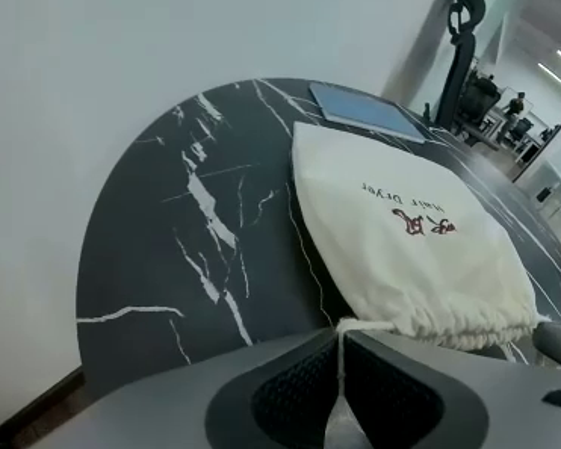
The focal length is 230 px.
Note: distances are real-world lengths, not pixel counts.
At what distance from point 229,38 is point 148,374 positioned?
1.300 ft

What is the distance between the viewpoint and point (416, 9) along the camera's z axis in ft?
1.504

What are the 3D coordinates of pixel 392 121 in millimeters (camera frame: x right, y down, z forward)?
(207, -201, 375)

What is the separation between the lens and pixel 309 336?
98 millimetres

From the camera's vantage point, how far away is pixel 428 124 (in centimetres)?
47.1

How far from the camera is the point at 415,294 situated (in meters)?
0.127

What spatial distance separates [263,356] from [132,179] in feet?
0.576

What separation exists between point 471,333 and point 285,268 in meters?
0.139

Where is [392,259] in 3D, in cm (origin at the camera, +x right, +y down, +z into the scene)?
(7.3, 2.4, 13.7)

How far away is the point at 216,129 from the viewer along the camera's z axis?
0.248 m

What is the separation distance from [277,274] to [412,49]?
0.960 meters

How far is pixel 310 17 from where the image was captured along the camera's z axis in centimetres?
33.2

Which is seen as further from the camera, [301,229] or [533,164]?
[533,164]

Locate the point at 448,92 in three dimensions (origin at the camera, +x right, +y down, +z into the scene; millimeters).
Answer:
(553, -462, 569)

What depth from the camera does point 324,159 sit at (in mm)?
212

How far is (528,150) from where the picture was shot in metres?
2.659

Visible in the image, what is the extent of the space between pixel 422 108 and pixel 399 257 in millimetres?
1403

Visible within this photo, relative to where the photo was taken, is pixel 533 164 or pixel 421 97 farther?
pixel 533 164

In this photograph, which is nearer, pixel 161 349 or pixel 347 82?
pixel 161 349

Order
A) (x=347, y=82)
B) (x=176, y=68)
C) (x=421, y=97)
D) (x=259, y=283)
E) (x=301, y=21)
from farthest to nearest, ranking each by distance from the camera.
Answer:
(x=421, y=97)
(x=347, y=82)
(x=301, y=21)
(x=176, y=68)
(x=259, y=283)

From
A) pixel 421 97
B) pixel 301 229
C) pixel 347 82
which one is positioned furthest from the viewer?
pixel 421 97

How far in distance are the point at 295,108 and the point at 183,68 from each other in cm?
17.3

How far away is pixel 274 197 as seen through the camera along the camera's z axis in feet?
0.649
